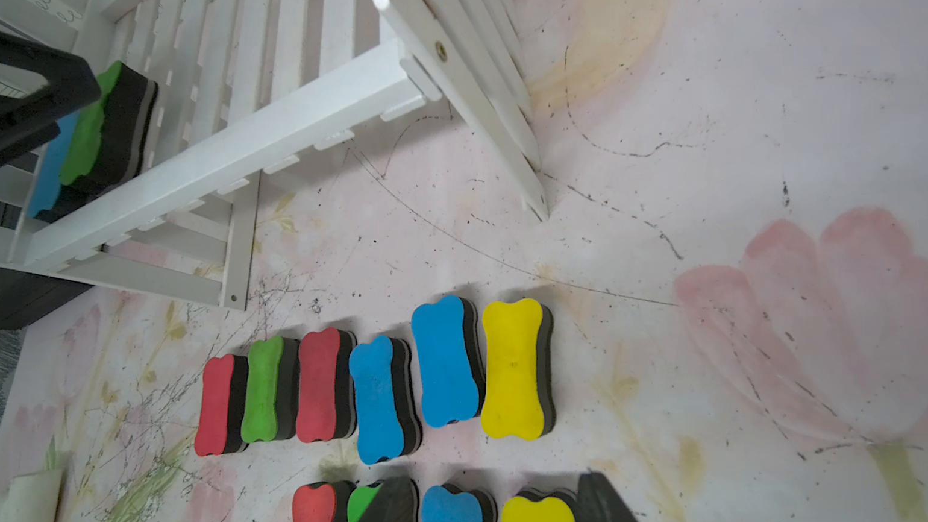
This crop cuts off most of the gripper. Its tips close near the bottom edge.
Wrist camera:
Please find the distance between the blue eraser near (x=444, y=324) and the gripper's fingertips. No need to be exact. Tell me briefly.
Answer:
162 mm from the fingertips.
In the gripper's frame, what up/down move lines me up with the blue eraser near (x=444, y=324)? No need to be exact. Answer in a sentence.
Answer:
Go 56 mm down.
